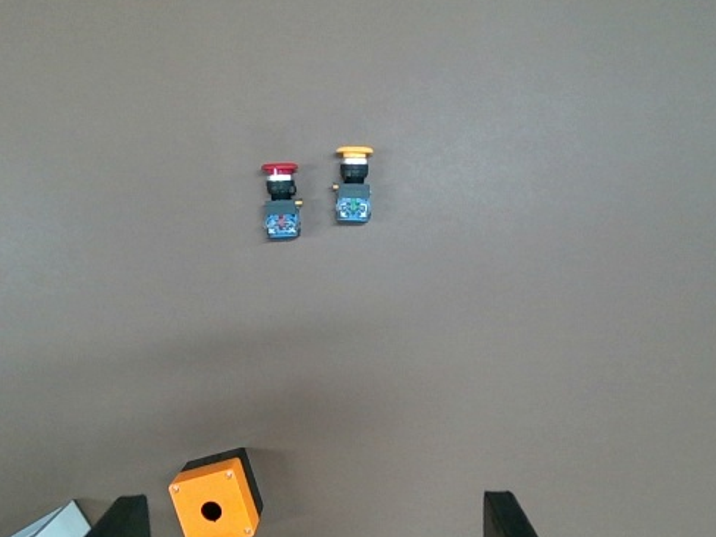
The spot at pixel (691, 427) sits 63.1 cm from the camera.
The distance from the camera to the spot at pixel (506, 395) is 63.1 cm.
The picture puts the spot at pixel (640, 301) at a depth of 62.2 cm.
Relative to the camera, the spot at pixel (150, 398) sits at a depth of 63.5 cm.
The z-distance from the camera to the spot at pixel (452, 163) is 61.4 cm.
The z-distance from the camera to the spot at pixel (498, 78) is 60.7 cm.
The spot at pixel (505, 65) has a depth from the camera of 60.6 cm.
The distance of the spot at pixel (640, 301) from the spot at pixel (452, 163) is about 25.7 cm.
